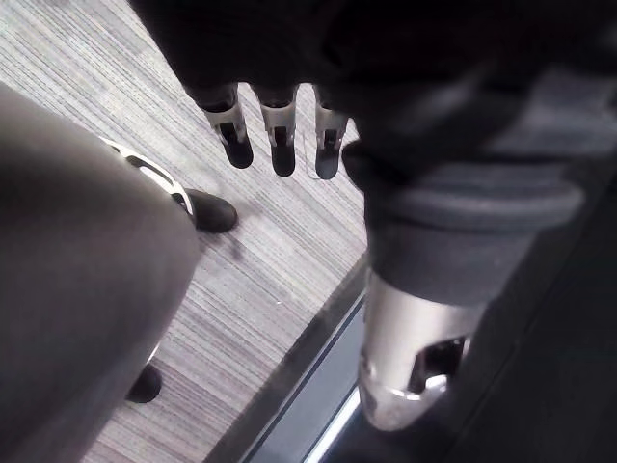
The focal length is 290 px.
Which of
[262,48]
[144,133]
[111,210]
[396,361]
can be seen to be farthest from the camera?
[144,133]

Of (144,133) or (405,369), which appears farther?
(144,133)

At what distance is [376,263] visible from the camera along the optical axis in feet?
0.271

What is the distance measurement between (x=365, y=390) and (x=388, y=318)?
37 millimetres

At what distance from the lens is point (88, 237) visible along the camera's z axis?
0.374 feet

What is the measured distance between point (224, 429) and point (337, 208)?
486 mm

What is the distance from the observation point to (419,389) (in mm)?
98

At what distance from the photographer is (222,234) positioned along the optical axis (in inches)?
22.22

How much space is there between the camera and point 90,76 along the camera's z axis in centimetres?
50.9

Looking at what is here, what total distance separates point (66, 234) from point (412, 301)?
0.388 ft

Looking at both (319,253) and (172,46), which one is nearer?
(172,46)

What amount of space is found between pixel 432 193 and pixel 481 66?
2.4 centimetres

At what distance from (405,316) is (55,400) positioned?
0.121 meters

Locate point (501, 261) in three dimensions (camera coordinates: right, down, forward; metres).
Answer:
(0.045, 0.005, 0.072)

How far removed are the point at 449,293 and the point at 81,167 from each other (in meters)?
0.152

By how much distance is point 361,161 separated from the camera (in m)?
0.072

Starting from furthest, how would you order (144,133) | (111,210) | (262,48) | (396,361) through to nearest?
(144,133), (111,210), (396,361), (262,48)

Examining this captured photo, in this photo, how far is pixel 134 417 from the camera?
52.9 cm

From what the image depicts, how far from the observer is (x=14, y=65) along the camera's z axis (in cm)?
48.1

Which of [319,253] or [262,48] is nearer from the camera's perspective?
[262,48]

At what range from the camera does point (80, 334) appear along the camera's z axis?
0.107 metres

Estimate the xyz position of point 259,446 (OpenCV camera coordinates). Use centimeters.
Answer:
(-8.8, 31.3, 44.6)

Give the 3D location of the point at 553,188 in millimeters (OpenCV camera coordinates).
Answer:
(50, -11, 62)
